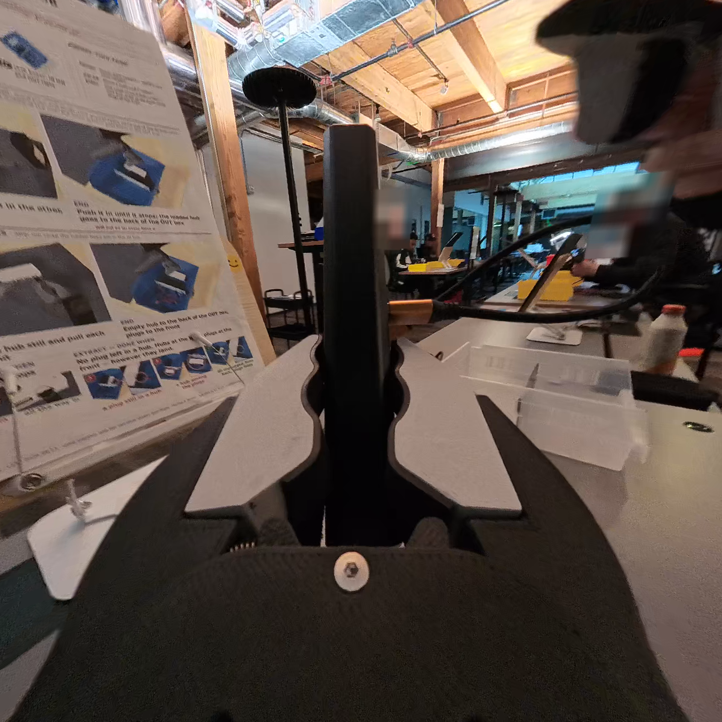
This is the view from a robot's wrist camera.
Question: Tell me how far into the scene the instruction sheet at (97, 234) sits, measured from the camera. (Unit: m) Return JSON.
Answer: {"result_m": 0.304}

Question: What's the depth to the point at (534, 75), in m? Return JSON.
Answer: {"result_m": 4.582}

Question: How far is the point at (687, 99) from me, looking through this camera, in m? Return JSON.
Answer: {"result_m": 0.166}

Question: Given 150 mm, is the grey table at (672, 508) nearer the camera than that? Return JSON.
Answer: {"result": false}

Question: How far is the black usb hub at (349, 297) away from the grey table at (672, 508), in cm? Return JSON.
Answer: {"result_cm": 48.7}

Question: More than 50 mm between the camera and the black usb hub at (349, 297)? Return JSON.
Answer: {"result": true}

